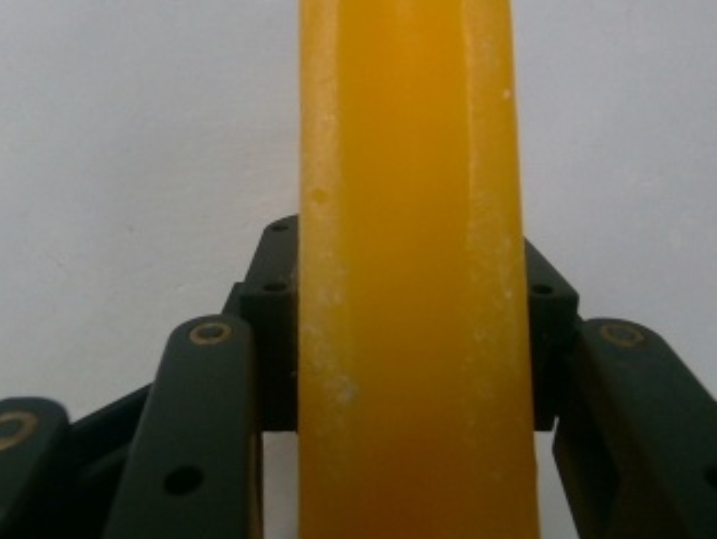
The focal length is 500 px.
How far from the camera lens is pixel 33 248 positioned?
0.127 m

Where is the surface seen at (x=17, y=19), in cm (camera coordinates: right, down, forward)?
(-9.3, -6.8, 13.3)

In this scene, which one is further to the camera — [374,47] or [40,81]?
[40,81]

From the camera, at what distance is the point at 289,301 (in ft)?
0.272

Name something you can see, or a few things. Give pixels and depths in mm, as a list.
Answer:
- block [415, 269]: 72 mm

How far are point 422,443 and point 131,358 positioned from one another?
86mm

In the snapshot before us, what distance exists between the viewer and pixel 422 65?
0.076 meters

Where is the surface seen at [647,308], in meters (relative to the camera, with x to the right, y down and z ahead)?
(0.077, 0.010, 0.133)

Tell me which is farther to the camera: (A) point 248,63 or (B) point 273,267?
(A) point 248,63

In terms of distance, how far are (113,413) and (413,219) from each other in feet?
0.170

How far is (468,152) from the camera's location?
0.075m

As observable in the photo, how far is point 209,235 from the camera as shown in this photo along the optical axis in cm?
12.9

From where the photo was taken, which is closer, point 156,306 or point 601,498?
point 601,498

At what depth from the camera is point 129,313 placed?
12.6cm

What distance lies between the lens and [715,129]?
0.138 m

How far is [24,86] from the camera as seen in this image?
131 mm

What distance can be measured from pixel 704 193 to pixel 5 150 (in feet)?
0.618
